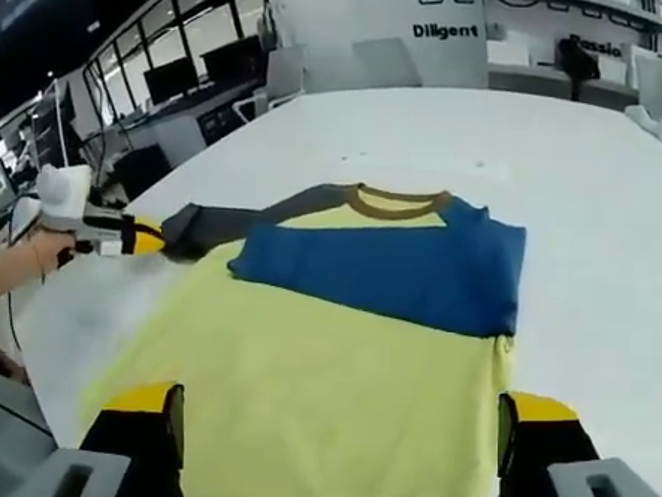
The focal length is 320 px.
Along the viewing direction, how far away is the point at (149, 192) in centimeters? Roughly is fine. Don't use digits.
Sixty-six centimetres
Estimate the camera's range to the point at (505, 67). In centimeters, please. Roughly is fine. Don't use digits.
One hundred forty-six centimetres
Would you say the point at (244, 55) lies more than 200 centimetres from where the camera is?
Yep
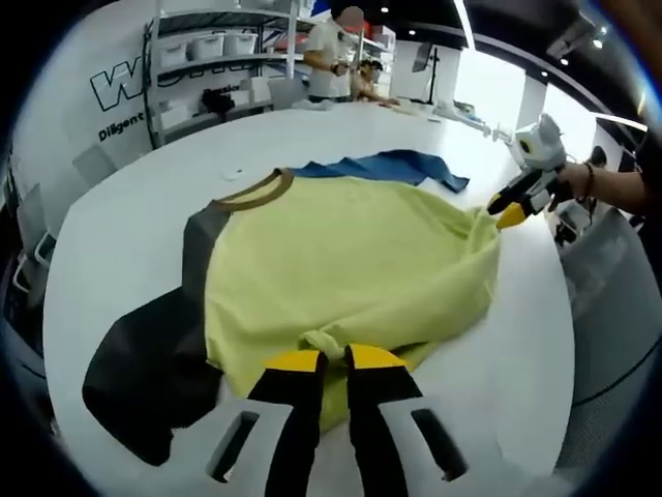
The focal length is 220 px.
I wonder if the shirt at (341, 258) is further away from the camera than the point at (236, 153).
Nope
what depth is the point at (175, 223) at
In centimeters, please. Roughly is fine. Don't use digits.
Twenty-four centimetres
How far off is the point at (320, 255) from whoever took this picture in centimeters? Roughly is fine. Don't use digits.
Twenty-one centimetres
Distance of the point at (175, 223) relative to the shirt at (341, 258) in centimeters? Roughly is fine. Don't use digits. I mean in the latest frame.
Twenty-three centimetres
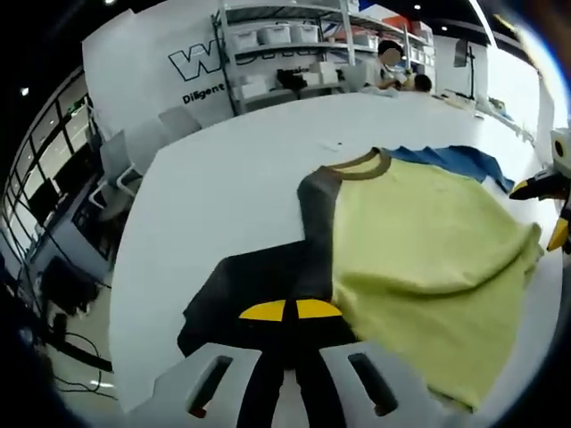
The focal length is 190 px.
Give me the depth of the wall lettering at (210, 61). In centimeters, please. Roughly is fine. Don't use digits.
One hundred fifty-eight centimetres
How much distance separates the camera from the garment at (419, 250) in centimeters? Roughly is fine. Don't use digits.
Sixteen centimetres
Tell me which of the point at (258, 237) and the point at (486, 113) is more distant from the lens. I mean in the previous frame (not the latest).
The point at (486, 113)
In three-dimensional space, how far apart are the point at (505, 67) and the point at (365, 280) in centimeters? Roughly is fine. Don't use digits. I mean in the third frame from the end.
One hundred ninety-one centimetres
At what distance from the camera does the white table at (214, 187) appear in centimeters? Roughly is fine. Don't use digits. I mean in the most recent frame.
Thirty-one centimetres
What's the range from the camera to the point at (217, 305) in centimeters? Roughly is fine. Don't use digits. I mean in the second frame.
Fifteen centimetres
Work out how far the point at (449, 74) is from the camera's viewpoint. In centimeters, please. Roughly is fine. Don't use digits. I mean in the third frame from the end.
Two hundred thirteen centimetres
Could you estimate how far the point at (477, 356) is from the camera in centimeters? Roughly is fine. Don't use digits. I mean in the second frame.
Fourteen centimetres
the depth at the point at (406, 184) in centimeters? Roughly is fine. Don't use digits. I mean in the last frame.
Twenty-four centimetres
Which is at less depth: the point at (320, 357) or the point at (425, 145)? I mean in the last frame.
The point at (320, 357)
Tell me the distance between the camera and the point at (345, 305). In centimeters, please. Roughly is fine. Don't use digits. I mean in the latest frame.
Thirteen centimetres
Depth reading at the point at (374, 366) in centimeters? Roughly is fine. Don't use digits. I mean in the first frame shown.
Twenty-two centimetres
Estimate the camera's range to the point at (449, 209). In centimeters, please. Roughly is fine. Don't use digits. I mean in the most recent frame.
Nineteen centimetres
